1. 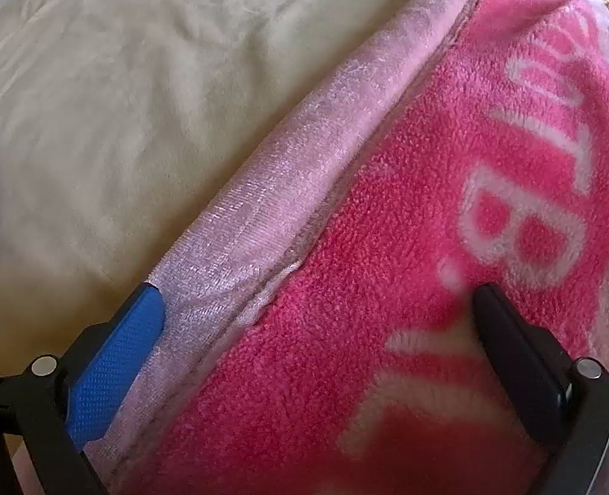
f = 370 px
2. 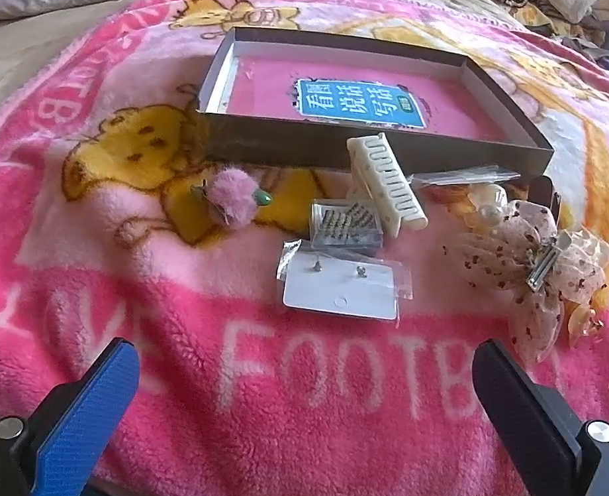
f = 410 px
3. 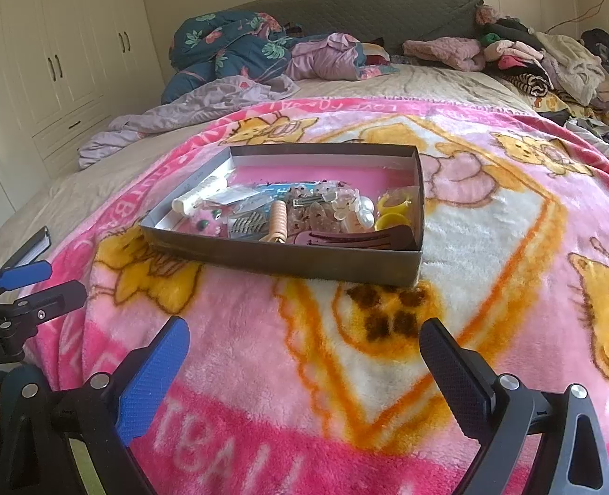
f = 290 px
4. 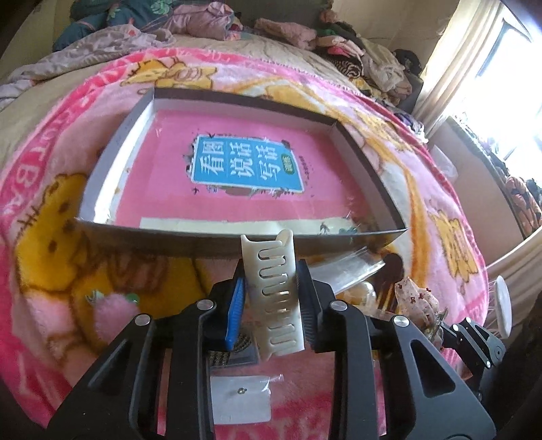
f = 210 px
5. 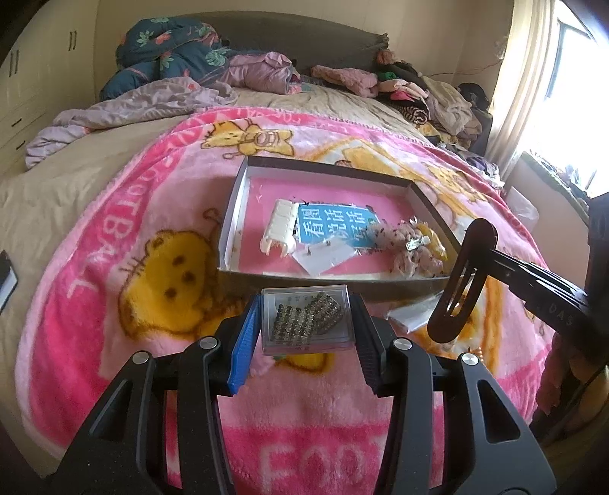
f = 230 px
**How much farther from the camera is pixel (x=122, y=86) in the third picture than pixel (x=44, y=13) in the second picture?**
127.1 cm.

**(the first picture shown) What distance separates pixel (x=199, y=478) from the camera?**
7.4 cm.

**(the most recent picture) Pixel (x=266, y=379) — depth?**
16.9 cm.

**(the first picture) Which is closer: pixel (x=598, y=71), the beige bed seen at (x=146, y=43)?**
Pixel (x=598, y=71).

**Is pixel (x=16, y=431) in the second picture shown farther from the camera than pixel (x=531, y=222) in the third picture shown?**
No.

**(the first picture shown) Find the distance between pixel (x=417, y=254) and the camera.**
10.5 cm.

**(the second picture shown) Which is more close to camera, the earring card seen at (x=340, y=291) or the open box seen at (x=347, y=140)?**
The earring card.

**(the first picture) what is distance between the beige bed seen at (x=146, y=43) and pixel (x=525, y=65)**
24.2 cm.

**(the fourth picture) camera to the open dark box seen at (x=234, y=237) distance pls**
13.1 cm.

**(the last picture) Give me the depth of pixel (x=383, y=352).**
7.0 cm.

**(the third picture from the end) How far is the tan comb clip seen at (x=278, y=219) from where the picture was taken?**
28.5 cm.

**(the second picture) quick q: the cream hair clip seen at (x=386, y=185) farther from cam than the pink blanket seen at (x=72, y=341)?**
Yes.

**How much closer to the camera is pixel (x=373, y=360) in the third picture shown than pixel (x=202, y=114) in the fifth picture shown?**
30.1 cm.

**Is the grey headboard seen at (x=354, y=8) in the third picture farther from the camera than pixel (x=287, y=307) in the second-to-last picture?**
Yes.

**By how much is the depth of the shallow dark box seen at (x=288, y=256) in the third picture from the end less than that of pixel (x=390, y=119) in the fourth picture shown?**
34.4 cm.

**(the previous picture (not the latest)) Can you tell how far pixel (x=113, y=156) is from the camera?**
14.8 cm.

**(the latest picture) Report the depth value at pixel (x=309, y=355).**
19.0 cm.

